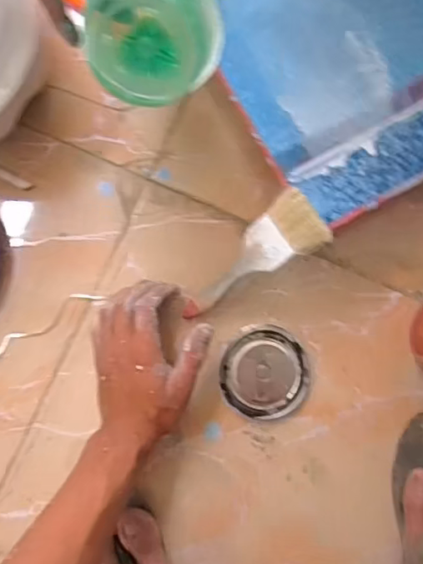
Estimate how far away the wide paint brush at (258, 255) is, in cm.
54.2
